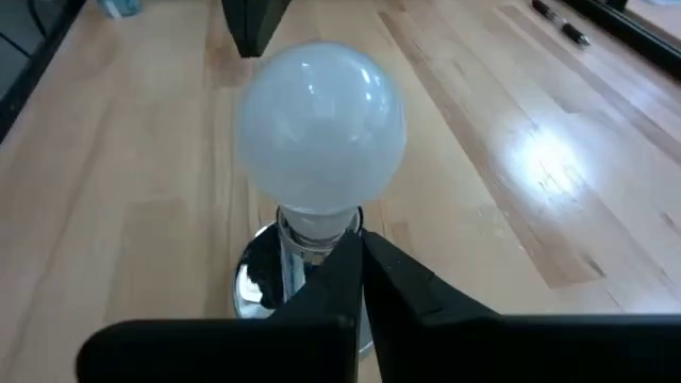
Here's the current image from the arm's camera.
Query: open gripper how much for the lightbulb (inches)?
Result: 2 inches
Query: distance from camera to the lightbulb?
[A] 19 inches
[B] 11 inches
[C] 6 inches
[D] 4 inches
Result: [D]
